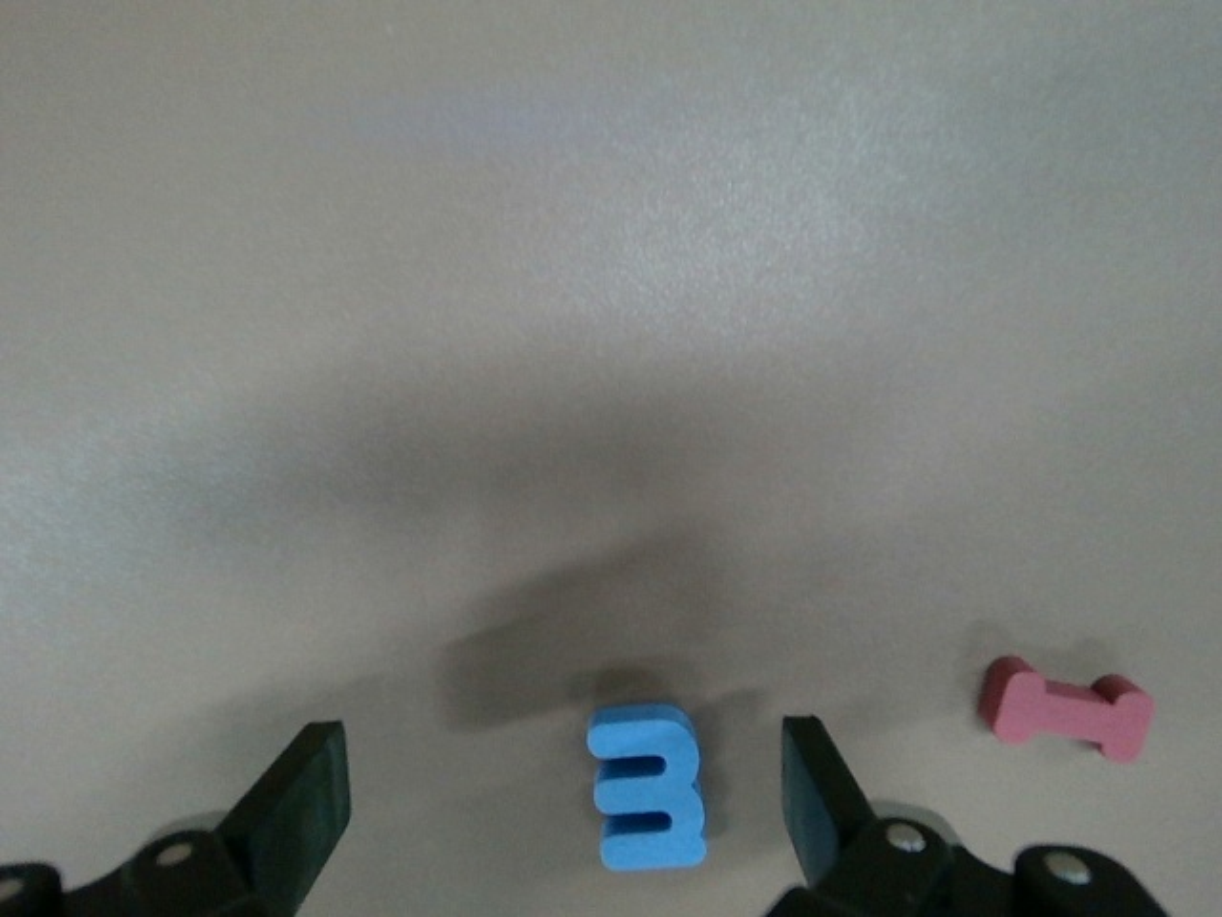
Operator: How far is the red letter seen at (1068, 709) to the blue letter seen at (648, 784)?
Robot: I'd say 9.2 cm.
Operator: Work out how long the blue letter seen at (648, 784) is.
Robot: It's 3.8 cm long.
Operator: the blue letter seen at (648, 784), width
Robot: Close to 2.3 cm.
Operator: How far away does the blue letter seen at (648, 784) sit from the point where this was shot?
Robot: The camera is 16.4 cm from the blue letter seen at (648, 784).
